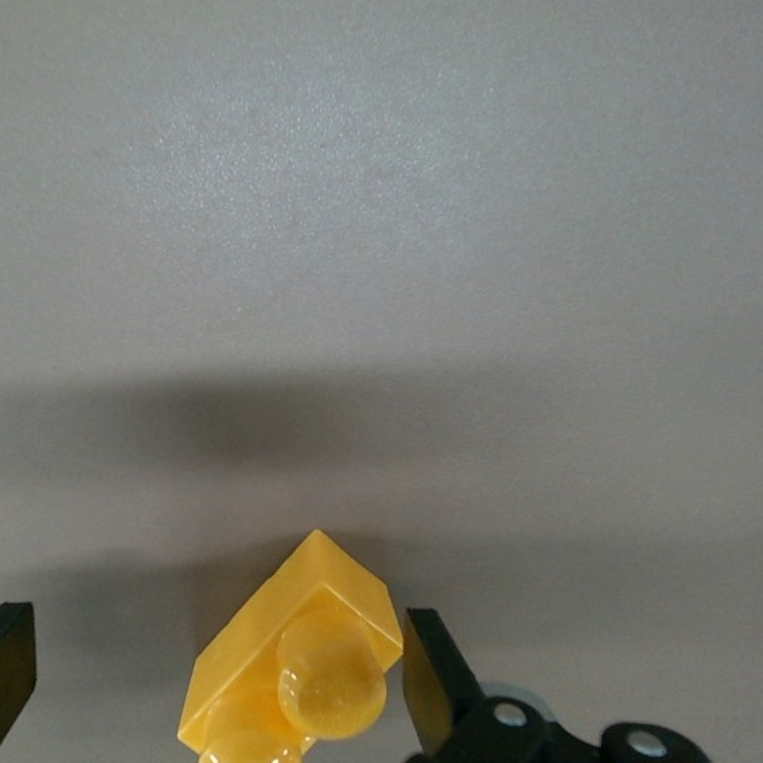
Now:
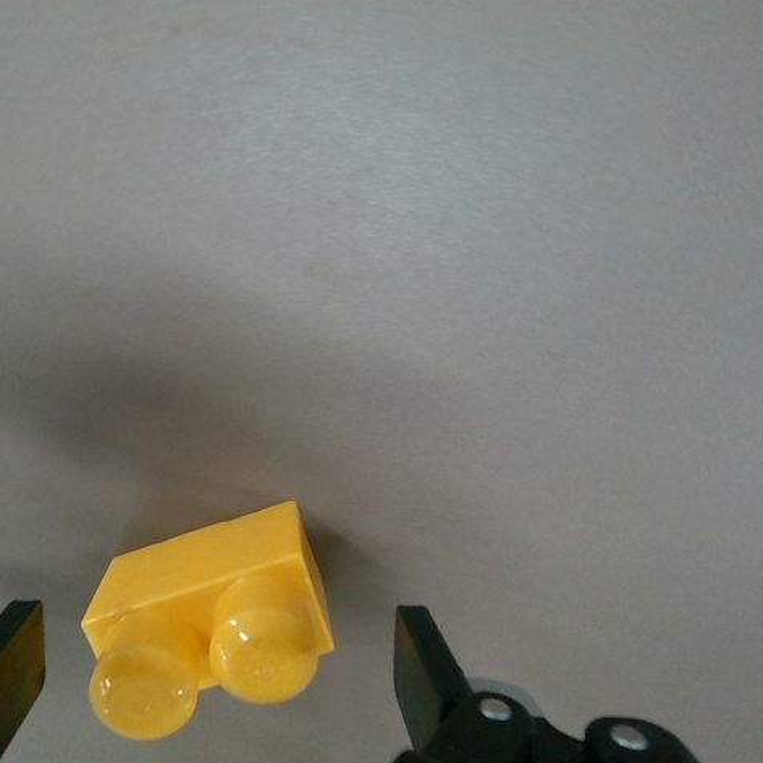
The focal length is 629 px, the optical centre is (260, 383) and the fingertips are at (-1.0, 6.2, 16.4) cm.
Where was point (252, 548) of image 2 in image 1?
[289, 595]
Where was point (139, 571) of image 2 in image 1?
[213, 663]
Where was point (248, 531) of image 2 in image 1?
[284, 578]
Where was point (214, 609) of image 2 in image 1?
[277, 668]
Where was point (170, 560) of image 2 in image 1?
[233, 640]
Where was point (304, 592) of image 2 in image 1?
[346, 612]
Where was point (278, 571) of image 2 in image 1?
[313, 605]
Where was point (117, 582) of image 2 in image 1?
[198, 683]
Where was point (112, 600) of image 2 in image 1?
[197, 702]
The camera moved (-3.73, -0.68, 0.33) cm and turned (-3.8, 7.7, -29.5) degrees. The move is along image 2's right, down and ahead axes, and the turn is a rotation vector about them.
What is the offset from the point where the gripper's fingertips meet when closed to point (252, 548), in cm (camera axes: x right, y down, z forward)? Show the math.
Match in image 1: (289, 595)
Lens distortion: small
Without the rotation = (289, 595) rotated by (3.8, -7.7, 29.5) degrees = (111, 519)
Disparity in x = 111 - 252 = -141 px
Pixels from centre = 111 - 260 = -149 px
Depth = (focal length · move right - pixels from centre · move ahead) / disparity = (629 · (-3.73) - (-149) · 0.33) / (-141) = (-2346.17 - (-49.17)) / (-141) = -2297 / (-141) = 16.3 cm
Right of the camera = (x - centre x) · depth / focal length = (252 - 260) · 16.3 / 629 = -0.2 cm
Down from the camera = (y - centre y) · depth / focal length = (548 - 383) · 16.3 / 629 = 4.3 cm
Offset = (right, down, depth) - fingertips = (-0.2, 4.3, 16.3) - (-1.0, 6.2, 16.4) = (0.8, -1.9, -0.1) cm
Is that point where the fingertips would close? no
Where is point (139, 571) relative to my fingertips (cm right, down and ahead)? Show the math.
Match in image 1: (213, 663)
Lens distortion: small
Without the rotation = (213, 663) rotated by (3.8, -7.7, 29.5) degrees = (9, 544)
Disparity in x = 9 - 139 = -130 px
Pixels from centre = 9 - 260 = -251 px
Depth = (focal length · move right - pixels from centre · move ahead) / disparity = (629 · (-3.73) - (-251) · 0.33) / (-130) = (-2346.17 - (-82.83)) / (-130) = -2263.34 / (-130) = 17.4 cm
Right of the camera = (x - centre x) · depth / focal length = (139 - 260) · 17.4 / 629 = -3.3 cm
Down from the camera = (y - centre y) · depth / focal length = (571 - 383) · 17.4 / 629 = 5.2 cm
Offset = (right, down, depth) - fingertips = (-3.3, 5.2, 17.4) - (-1.0, 6.2, 16.4) = (-2.3, -1.0, 1.0) cm
Is that point where the fingertips would close? maybe
